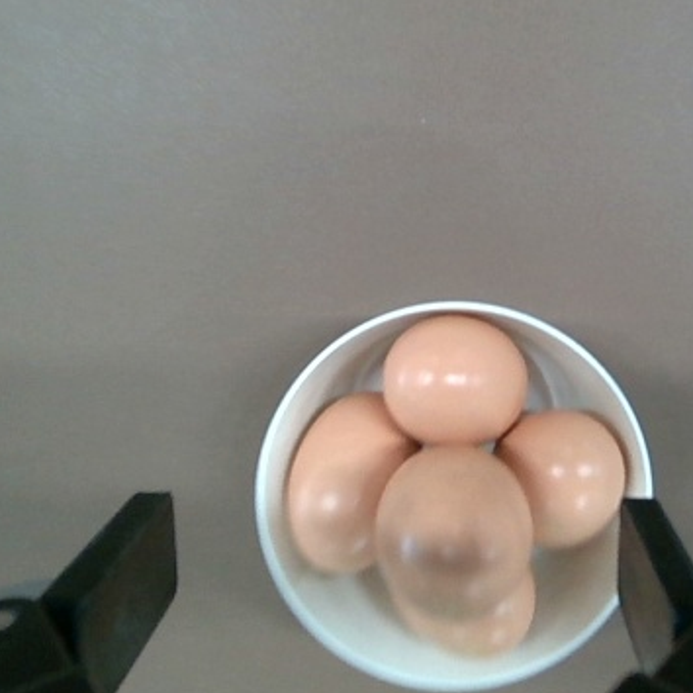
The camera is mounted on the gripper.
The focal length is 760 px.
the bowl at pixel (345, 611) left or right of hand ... left
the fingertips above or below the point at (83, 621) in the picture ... above
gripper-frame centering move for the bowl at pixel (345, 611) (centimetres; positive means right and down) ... -2, 6
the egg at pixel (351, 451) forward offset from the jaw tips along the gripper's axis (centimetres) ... 6
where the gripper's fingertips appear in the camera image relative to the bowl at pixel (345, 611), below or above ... above
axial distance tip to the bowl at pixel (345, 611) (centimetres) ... 6
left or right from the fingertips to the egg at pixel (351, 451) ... left
